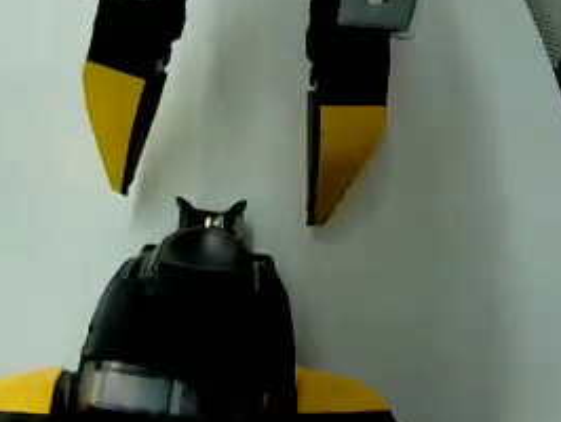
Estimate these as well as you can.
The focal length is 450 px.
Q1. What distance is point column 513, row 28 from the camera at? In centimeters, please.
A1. About 24.1 centimeters.

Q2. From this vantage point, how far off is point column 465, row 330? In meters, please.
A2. About 0.177 meters.

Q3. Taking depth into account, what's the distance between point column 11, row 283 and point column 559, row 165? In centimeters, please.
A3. About 27.5 centimeters.

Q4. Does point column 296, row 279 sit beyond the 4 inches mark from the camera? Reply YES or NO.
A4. YES.

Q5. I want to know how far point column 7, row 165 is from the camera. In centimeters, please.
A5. About 17.0 centimeters.

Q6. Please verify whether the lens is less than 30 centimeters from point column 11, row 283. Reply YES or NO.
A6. YES.

